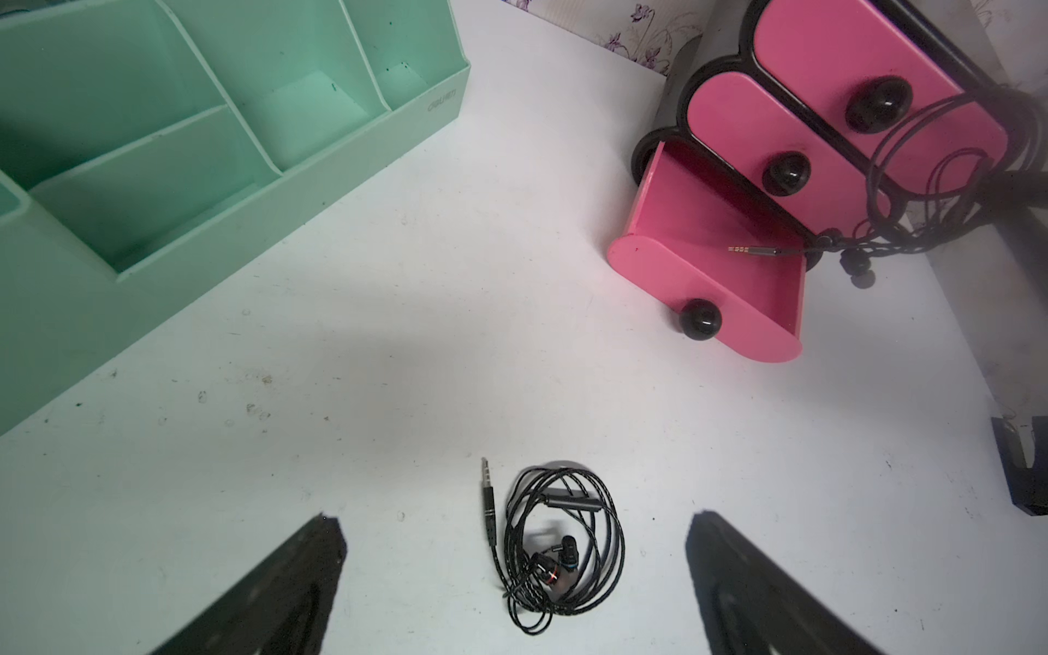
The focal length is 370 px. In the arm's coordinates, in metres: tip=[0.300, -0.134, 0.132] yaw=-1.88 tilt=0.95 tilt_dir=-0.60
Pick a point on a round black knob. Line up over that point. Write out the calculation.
Round black knob: at (882, 101)
Where the gripper would land: (434, 515)
Error right in the picture ≈ 0.217 m
Error up in the picture ≈ 0.210 m
Picture right, in the arm's axes = (cos(yaw), sin(yaw)) = (cos(-1.88), sin(-1.88)) = (-0.304, -0.953)
Picture up, in the arm's axes = (-sin(yaw), cos(yaw)) = (0.953, -0.304)
Move = error right × picture right + error up × picture up = 0.217 × (-0.304, -0.953) + 0.210 × (0.953, -0.304) = (0.134, -0.271) m
Target = tip + move = (0.300, -0.134) + (0.134, -0.271) = (0.434, -0.405) m
Distance to move = √(0.134² + (-0.271)²) = 0.302 m
Lined up to begin with (within 0.02 m)? 0.302 ≥ 0.02, so no
